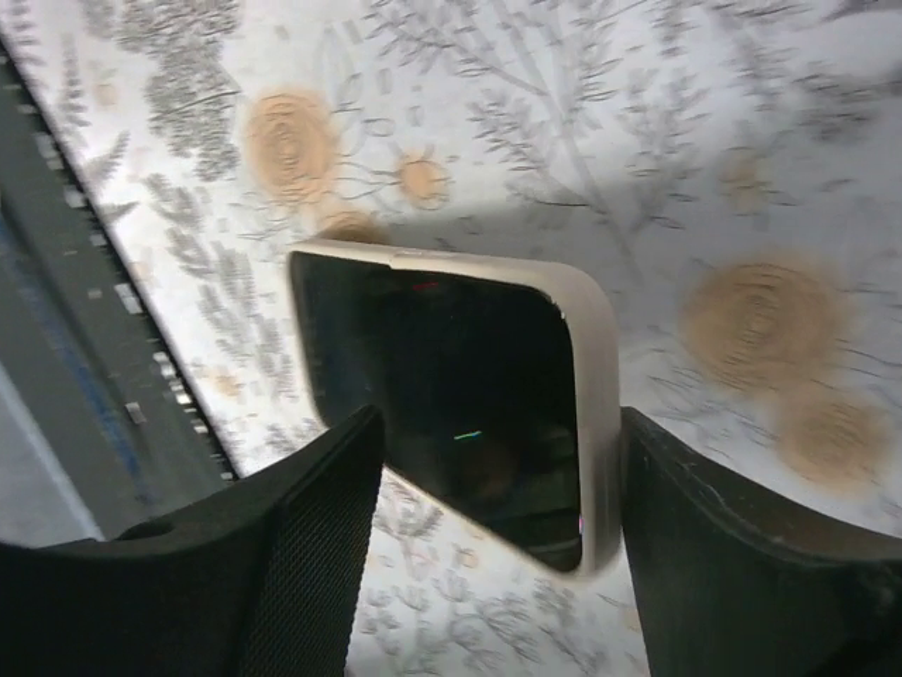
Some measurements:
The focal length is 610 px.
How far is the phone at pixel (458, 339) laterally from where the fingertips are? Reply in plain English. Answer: Close to 0.01 meters left.
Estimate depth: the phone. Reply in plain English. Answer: Estimated at 0.15 meters.
